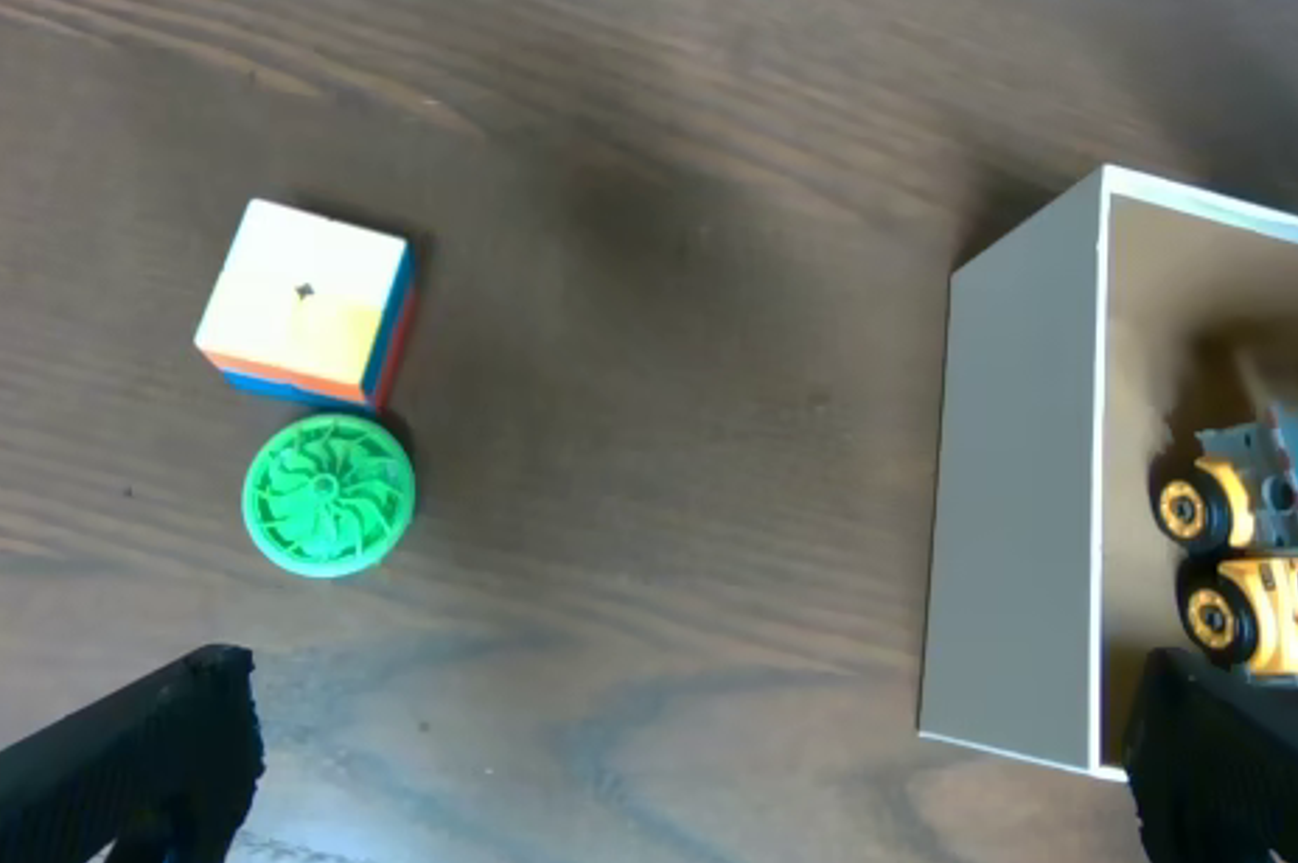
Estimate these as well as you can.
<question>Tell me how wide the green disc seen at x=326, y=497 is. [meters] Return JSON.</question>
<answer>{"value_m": 0.052}</answer>
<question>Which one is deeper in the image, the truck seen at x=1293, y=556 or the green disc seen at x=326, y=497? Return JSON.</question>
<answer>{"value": "truck"}</answer>
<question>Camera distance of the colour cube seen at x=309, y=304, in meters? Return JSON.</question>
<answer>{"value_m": 0.275}</answer>
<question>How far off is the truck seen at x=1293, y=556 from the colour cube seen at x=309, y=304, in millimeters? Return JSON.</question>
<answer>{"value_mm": 350}</answer>
